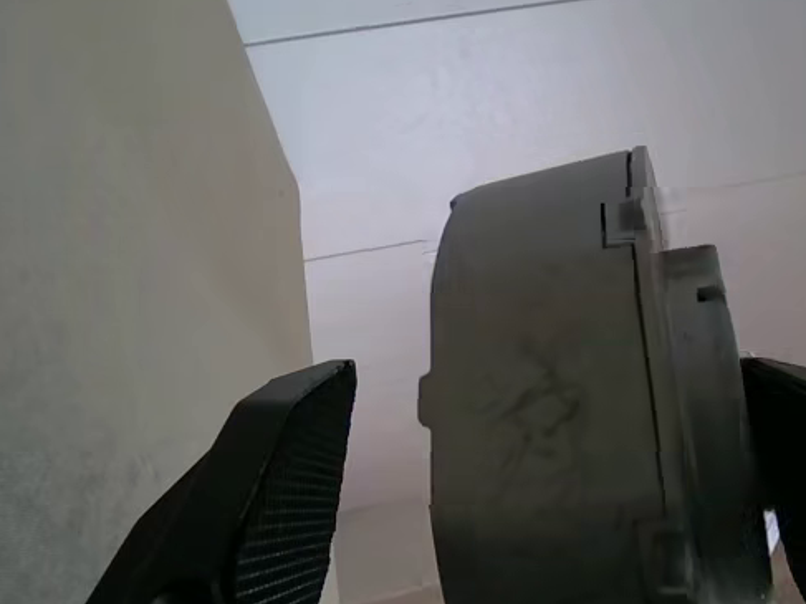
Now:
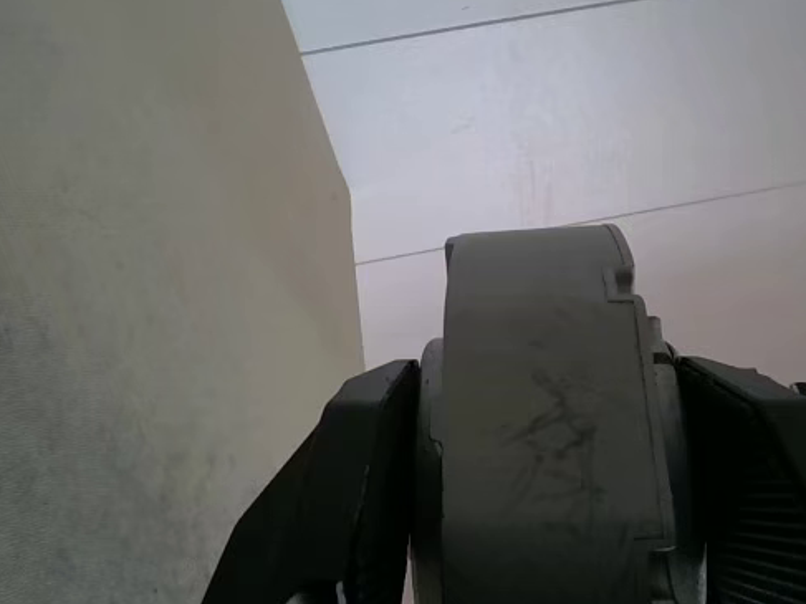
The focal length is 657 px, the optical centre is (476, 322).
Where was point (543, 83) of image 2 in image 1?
[495, 80]
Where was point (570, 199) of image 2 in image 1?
hidden
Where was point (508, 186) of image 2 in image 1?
[462, 182]
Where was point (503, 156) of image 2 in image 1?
[456, 152]
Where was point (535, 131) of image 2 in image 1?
[488, 128]
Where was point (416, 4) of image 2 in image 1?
out of view
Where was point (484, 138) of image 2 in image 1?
[436, 134]
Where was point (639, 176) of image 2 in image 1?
hidden
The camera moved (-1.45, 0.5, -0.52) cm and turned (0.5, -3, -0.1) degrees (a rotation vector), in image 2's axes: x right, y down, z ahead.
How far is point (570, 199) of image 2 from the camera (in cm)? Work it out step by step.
In image 1: hidden, so can't triangulate
Depth ≈ 82.0 cm
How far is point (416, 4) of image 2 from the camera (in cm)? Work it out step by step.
In image 1: out of view, so can't triangulate
Depth ≈ 61.8 cm
